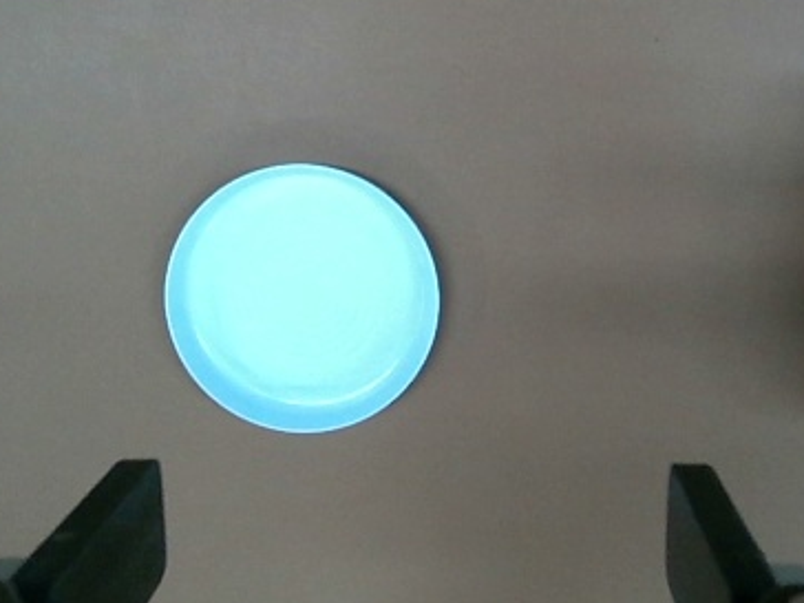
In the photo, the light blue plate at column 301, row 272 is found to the left of the gripper.
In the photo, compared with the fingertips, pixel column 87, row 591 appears lower.
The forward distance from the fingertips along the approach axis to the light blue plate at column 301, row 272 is 42.9 centimetres.
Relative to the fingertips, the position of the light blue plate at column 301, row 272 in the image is higher.
